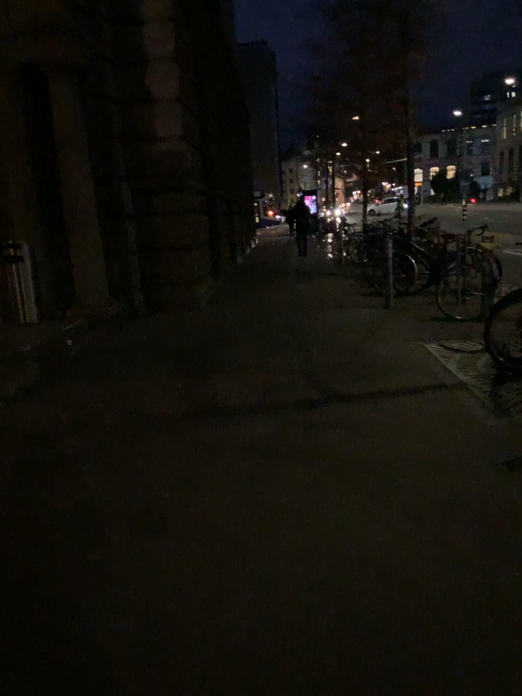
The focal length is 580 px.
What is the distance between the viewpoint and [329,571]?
7.61 ft

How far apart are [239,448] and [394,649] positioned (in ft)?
5.90

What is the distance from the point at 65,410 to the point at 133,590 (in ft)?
7.91

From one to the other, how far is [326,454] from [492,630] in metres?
1.55

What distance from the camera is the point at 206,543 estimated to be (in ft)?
8.32

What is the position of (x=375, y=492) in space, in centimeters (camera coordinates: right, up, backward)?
(59, -77, -294)

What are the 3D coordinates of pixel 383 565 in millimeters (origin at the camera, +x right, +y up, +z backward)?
(502, -915, -2342)

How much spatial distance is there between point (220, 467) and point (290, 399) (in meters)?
1.22

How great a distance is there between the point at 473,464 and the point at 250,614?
1.67 meters

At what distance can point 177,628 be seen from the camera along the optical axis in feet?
6.69

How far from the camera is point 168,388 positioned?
15.7ft

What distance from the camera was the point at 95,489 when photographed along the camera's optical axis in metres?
3.10

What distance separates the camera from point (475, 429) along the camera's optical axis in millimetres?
3689

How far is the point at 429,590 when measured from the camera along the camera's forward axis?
7.17 feet

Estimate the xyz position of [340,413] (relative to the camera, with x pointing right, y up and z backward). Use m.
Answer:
(0.57, -0.52, -4.08)

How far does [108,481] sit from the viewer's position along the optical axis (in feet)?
10.5

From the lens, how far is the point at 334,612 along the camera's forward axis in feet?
6.86
